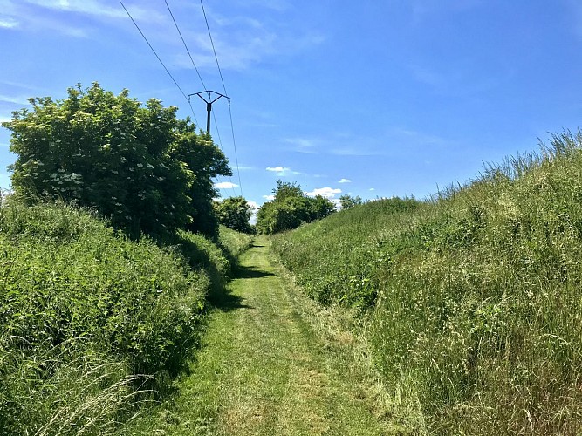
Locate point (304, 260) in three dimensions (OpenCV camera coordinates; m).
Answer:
(0.64, 1.95, 16.31)

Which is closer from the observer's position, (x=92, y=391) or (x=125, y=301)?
(x=92, y=391)

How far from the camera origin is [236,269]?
20.0 metres

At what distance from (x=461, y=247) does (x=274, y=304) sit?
6.21 m

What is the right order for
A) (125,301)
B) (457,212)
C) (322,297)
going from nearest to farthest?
1. (125,301)
2. (457,212)
3. (322,297)

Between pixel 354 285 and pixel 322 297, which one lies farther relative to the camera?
pixel 322 297

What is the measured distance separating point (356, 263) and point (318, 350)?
318 cm

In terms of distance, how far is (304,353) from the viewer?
6.89m

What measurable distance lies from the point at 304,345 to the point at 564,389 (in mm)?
4665

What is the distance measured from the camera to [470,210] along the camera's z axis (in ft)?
25.2

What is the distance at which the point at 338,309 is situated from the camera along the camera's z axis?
8.77m

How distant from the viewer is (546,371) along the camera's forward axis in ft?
11.8

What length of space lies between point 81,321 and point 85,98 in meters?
10.4

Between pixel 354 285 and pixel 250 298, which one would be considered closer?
pixel 354 285

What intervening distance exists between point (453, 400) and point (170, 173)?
12032 millimetres

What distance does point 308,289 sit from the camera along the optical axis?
11.7 meters

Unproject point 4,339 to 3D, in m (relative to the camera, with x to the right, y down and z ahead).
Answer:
(-2.93, 1.24, 3.62)

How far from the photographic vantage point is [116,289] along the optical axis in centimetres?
571

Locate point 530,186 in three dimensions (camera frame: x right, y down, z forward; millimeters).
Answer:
(4743, -632, 7031)

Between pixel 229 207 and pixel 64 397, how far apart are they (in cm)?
6555

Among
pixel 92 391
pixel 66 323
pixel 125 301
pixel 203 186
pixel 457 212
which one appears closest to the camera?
pixel 92 391

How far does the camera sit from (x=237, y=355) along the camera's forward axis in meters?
6.67

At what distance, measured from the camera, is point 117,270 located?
21.1ft
